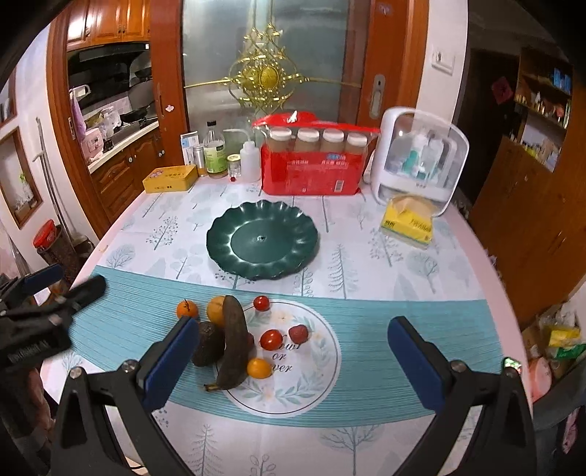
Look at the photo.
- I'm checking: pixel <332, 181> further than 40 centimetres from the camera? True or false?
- true
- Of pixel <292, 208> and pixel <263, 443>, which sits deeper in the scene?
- pixel <292, 208>
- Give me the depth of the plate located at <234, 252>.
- 46.6 centimetres
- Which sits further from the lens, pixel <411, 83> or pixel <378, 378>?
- pixel <411, 83>
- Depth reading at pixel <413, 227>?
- 48.6 centimetres
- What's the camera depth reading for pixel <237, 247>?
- 47.7 centimetres
